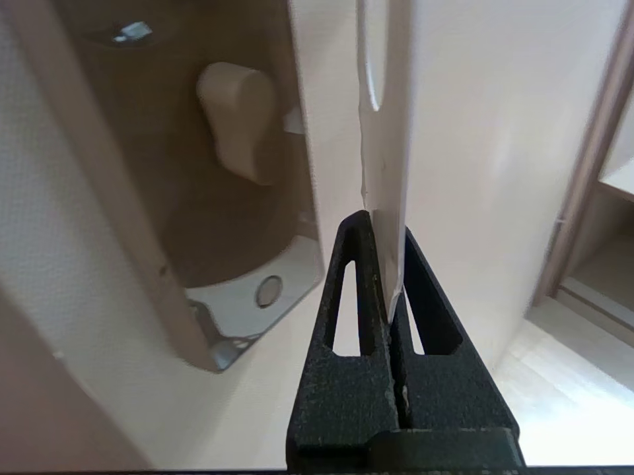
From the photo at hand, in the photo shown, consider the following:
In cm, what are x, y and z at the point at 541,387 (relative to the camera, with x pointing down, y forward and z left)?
(37.1, 103.9, -55.5)

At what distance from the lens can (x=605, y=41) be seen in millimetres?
703

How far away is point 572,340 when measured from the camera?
43.85 inches

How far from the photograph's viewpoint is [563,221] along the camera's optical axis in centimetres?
99.8

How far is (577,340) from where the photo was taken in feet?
3.650

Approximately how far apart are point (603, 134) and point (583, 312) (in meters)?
0.519

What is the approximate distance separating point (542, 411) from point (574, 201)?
0.502m

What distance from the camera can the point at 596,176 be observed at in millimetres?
938

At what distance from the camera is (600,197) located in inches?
39.28

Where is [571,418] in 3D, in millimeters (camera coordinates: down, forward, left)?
(426, 984, -598)

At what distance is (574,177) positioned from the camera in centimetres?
92.3

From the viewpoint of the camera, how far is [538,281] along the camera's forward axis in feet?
3.652

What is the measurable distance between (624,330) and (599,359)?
101 millimetres

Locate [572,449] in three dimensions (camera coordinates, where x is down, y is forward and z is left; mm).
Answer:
(475, 934, -570)

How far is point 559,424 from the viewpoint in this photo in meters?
0.977
